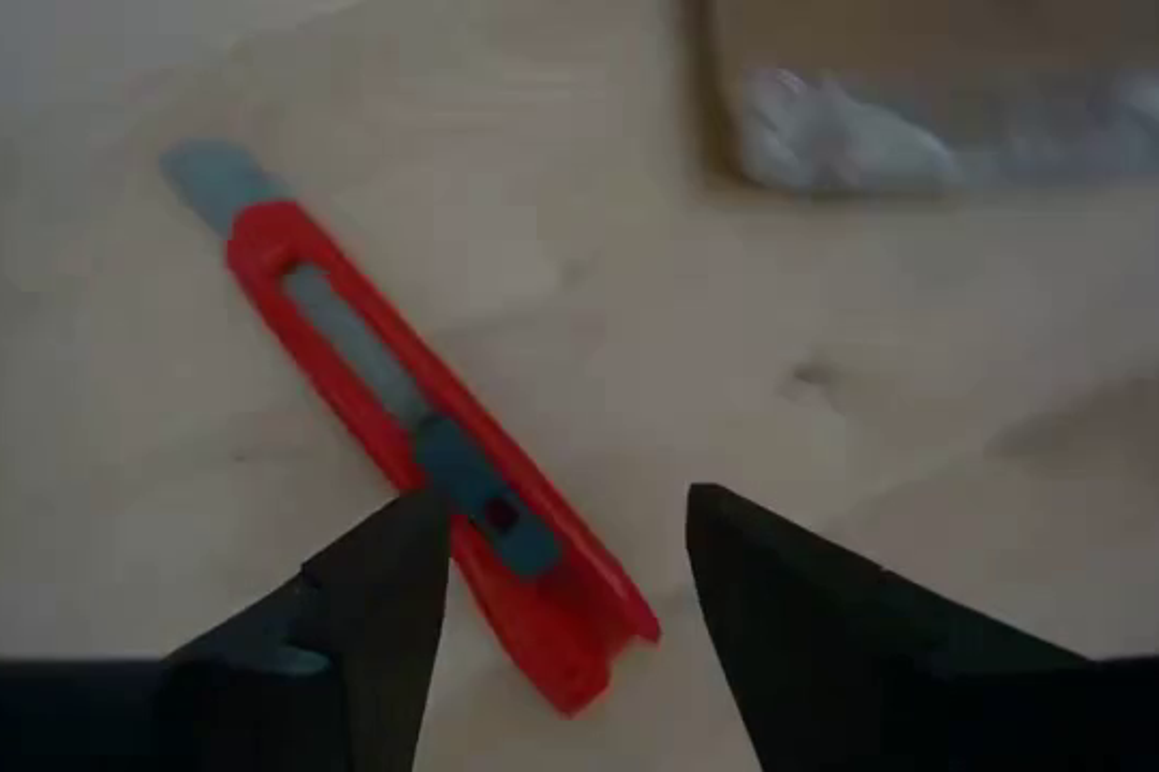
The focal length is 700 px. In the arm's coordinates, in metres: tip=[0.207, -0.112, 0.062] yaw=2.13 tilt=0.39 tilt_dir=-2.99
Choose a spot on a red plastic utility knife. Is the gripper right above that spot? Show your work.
Red plastic utility knife: pixel (428, 419)
Spot straight below the gripper: (514, 474)
Error right in the picture ≈ -0.020 m
Error up in the picture ≈ 0.013 m
Picture right, in the arm's axes = (cos(yaw), sin(yaw)) = (cos(2.13), sin(2.13)) = (-0.531, 0.848)
Picture up, in the arm's axes = (-sin(yaw), cos(yaw)) = (-0.848, -0.531)
Move = error right * picture right + error up * picture up = -0.020 * (-0.531, 0.848) + 0.013 * (-0.848, -0.531) = (0.000, -0.024) m
New position = tip + move = (0.207, -0.112) + (0.000, -0.024) = (0.207, -0.136) m
Length of the move = sqrt(0.000^2 + (-0.024)^2) = 0.024 m
Lined up (within 0.02 m)? 0.024 >= 0.02, so no
